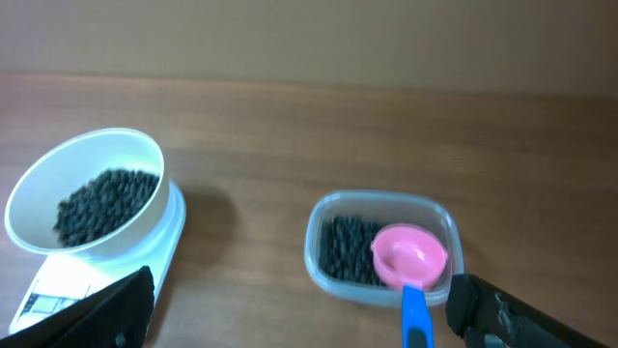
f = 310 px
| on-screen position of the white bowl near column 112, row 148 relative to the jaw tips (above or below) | above |
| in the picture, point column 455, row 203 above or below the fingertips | above |
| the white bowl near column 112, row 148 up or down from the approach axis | down |
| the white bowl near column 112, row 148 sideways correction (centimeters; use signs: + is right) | -26 |
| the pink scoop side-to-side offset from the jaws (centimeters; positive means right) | 12 |
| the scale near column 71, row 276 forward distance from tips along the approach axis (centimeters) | 21 |
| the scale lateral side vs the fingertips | left |
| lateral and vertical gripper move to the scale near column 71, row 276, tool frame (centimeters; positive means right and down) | [-28, 19] |
